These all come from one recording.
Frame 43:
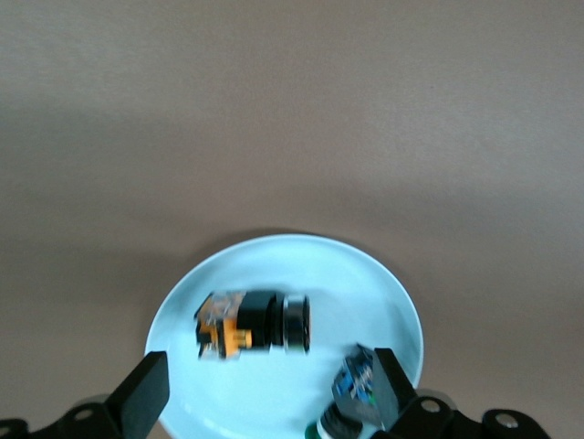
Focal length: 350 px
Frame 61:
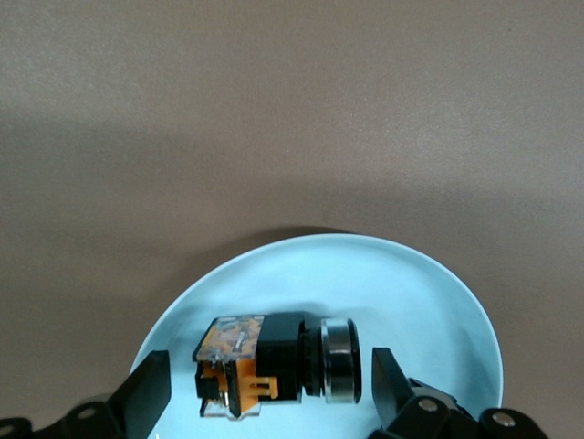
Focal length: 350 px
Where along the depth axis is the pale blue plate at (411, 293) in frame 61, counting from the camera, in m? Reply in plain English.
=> The pale blue plate at (411, 293) in frame 61 is at a depth of 0.178 metres.
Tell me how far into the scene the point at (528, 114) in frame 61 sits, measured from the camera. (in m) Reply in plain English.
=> The point at (528, 114) in frame 61 has a depth from the camera of 0.170 metres.
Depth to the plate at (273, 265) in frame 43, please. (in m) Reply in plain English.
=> The z-distance from the camera to the plate at (273, 265) in frame 43 is 0.233 metres.
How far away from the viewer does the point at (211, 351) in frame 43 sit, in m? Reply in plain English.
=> The camera is separated from the point at (211, 351) in frame 43 by 0.207 metres.
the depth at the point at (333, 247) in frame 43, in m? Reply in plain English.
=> The depth of the point at (333, 247) in frame 43 is 0.226 metres.
